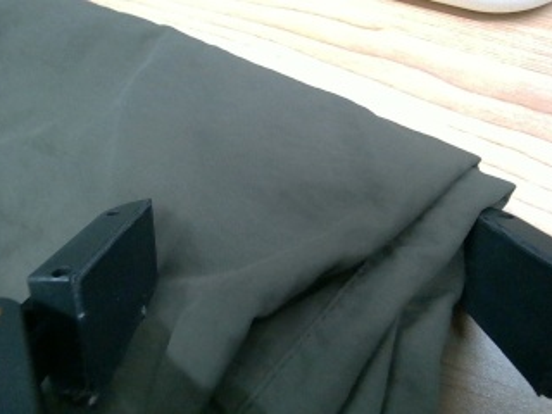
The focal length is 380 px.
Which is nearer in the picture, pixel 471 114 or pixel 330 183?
pixel 330 183

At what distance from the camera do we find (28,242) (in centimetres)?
9.7

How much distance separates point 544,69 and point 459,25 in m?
0.04

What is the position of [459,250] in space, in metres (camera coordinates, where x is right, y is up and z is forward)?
(0.043, -0.010, 0.089)

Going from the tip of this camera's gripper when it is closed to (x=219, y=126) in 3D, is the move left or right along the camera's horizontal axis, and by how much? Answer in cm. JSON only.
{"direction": "left", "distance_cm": 2.1}

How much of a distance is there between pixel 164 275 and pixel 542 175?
117mm

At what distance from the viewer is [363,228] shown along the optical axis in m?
0.09

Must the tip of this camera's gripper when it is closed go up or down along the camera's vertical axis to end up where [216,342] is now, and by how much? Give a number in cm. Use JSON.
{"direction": "down", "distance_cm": 2.1}

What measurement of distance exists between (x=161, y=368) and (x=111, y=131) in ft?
0.24

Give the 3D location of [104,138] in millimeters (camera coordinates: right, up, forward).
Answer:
(-53, 21, 113)

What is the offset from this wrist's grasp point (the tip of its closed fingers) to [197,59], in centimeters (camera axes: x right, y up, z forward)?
(-3.3, 6.1, 1.9)

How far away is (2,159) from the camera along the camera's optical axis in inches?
4.44

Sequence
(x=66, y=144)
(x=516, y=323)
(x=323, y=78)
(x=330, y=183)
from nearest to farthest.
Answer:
(x=516, y=323), (x=330, y=183), (x=66, y=144), (x=323, y=78)

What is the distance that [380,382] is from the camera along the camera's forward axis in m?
0.08

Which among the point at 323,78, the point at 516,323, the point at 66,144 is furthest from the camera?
the point at 323,78

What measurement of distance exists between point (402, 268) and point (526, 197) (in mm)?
59

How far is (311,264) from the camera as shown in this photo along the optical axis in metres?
0.09

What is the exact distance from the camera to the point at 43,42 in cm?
14.8

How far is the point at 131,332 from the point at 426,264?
0.07 m

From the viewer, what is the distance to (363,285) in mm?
85

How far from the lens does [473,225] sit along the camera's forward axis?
86 millimetres

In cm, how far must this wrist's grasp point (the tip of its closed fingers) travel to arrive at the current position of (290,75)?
6.9

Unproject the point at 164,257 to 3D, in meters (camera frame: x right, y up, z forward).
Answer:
(-0.028, -0.013, 0.092)

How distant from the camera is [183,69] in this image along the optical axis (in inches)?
5.05

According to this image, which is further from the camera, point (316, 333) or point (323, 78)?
point (323, 78)

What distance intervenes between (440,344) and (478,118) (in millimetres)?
85

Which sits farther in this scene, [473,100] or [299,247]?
[473,100]
